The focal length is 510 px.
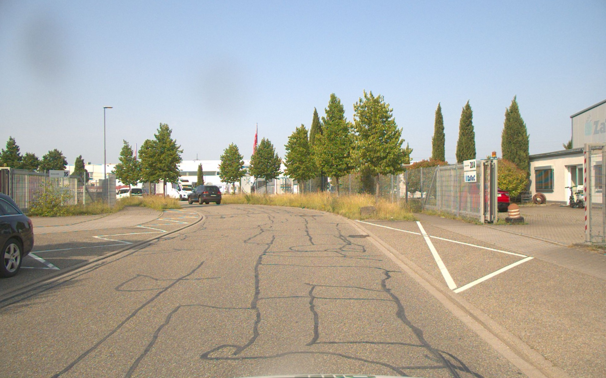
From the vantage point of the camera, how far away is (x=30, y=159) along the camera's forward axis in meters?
61.1

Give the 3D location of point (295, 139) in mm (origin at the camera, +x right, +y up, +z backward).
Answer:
(-945, 3316, -38305)

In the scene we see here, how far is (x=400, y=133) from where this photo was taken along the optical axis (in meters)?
23.0

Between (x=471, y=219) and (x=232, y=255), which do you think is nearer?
(x=232, y=255)

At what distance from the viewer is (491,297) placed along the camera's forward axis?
6820mm

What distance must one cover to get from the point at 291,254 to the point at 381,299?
4649 millimetres

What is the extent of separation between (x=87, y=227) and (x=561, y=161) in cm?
2548

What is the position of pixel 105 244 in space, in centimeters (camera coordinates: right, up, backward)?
(-538, -150, -1354)

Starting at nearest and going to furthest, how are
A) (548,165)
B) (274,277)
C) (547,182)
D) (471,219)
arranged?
1. (274,277)
2. (471,219)
3. (548,165)
4. (547,182)

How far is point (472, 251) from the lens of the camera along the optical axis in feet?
35.9

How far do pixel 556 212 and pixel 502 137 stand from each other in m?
11.8

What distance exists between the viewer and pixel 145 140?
1650 inches

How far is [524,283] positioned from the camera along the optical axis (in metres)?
7.54

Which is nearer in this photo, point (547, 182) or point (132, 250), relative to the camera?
point (132, 250)

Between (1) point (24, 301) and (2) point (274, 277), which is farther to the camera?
(2) point (274, 277)

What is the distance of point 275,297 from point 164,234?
33.5 feet

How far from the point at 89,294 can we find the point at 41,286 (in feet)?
4.22

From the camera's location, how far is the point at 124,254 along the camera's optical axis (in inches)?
477

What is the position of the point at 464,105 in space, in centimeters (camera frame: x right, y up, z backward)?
(1282, 625, -4178)

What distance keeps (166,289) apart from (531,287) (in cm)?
532

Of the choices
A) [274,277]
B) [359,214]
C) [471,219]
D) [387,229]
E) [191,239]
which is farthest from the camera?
[359,214]

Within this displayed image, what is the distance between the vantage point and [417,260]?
10121 mm

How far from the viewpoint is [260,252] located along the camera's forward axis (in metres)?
11.6
